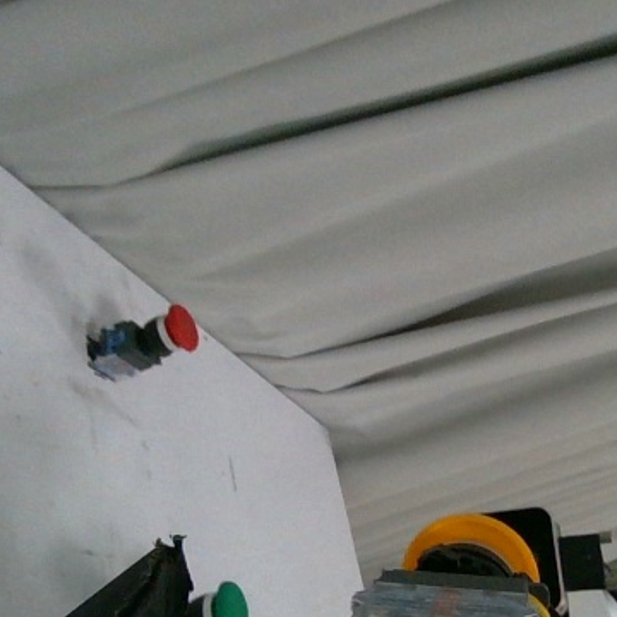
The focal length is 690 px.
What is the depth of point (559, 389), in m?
1.029
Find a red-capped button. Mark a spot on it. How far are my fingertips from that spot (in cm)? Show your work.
Where the fingertips would meet: pixel (454, 550), depth ~ 10.2 cm
Red-capped button: pixel (149, 338), depth ~ 50.4 cm
Forward = object depth - fingertip depth = 50.4 - 10.2 = 40.2 cm
Right of the fingertips ~ -19.0 cm
Down from the fingertips ~ -7.2 cm
Straight-line distance = sqrt(forward**2 + right**2 + down**2) = sqrt(40.2**2 + (-19.0)**2 + (-7.2)**2) = 45.0 cm
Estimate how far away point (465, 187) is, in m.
0.576
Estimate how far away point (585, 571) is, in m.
0.233
